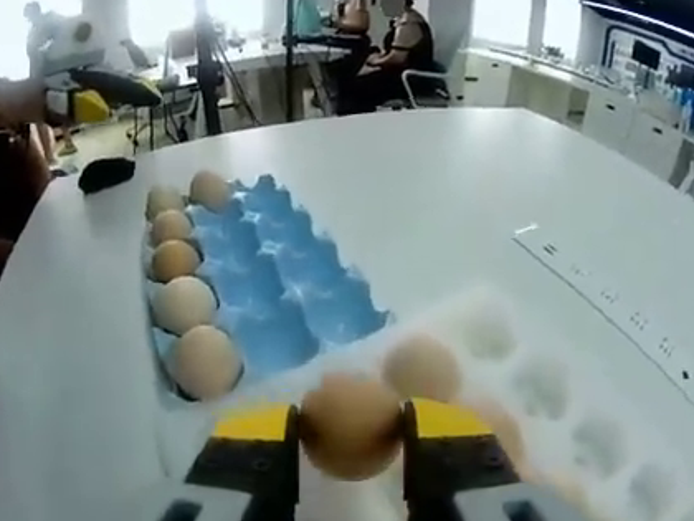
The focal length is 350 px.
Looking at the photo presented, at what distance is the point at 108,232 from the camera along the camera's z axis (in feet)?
1.076

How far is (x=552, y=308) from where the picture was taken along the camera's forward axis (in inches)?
10.19

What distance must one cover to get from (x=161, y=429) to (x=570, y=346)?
0.283 m

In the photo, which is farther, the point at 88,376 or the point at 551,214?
the point at 551,214

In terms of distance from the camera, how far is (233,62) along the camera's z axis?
1.711 metres

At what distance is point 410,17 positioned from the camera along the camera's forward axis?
1.667 metres

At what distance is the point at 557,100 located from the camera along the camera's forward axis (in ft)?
9.174

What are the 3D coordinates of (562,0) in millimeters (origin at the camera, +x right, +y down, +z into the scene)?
(4119, -4871, 4239)

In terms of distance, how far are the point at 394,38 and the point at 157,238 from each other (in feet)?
6.716

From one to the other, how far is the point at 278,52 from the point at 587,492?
2.230 meters

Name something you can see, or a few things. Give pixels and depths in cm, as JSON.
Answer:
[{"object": "egg", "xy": [351, 424], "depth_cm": 10.2}, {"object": "white tray", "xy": [595, 470], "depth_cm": 12.3}]

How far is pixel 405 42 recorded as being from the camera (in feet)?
5.637

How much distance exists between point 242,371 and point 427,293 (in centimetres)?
15.8

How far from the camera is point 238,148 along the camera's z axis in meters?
0.515

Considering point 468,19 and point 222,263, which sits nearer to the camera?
point 222,263

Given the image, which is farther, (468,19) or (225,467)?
(468,19)

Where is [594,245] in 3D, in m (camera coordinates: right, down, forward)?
(0.289, -0.013, 0.333)

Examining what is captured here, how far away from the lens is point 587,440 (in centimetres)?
13.9
